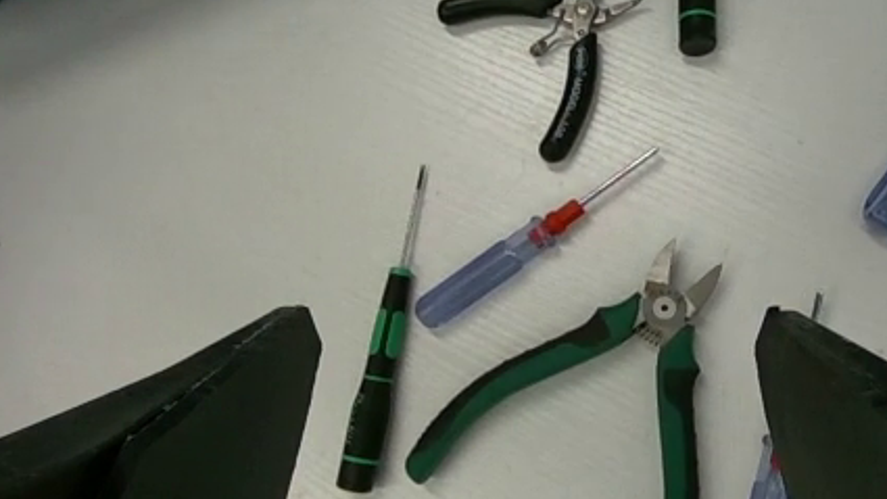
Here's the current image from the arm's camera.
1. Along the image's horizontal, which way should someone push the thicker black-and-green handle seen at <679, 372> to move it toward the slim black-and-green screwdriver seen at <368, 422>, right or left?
left
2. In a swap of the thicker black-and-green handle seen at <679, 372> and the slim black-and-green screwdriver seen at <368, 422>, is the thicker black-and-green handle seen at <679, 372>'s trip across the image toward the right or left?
left
